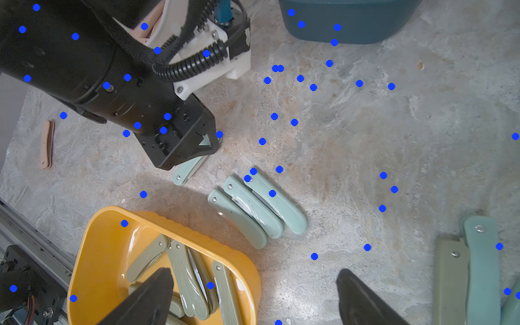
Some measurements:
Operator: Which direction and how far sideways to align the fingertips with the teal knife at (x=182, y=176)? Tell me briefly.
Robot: I'd say 11.2 centimeters left.
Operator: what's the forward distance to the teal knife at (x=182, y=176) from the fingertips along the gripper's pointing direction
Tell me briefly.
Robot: Approximately 18.4 centimeters.
